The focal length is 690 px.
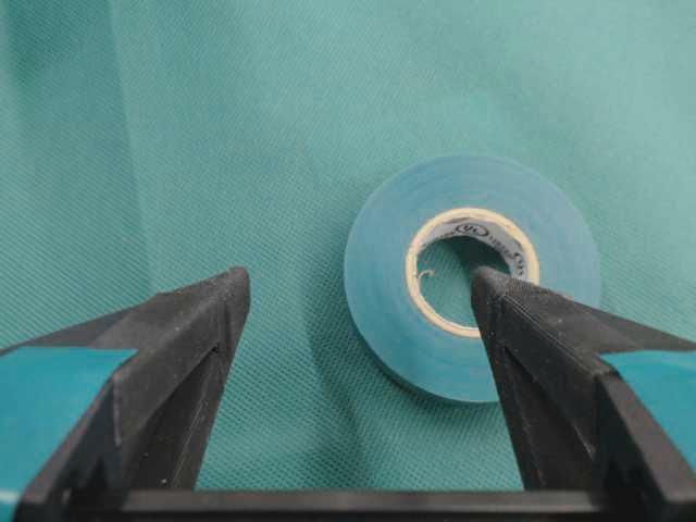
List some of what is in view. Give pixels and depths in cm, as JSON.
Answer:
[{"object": "light blue tape roll", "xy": [375, 299], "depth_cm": 18.8}]

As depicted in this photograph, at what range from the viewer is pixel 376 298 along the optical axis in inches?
7.39

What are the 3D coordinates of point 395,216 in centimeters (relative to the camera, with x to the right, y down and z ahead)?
(1.6, -1.1, 19.8)

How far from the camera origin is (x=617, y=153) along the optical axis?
0.717ft

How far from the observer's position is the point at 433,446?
192mm

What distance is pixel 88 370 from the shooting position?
97mm

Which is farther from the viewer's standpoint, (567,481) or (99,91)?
(99,91)

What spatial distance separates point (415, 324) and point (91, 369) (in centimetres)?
10.4

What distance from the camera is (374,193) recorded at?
0.650ft

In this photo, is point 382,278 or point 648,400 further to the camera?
point 382,278

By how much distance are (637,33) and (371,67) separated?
9.1 cm

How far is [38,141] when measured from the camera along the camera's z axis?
217 millimetres

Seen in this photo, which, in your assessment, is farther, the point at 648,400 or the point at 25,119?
the point at 25,119

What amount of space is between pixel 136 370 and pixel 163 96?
13.9cm

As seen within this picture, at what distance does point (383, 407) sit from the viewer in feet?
0.642

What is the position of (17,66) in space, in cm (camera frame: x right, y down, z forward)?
(-10.4, -6.2, 22.5)

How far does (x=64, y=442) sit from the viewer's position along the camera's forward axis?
0.090 metres

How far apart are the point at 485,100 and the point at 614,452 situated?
0.489 feet
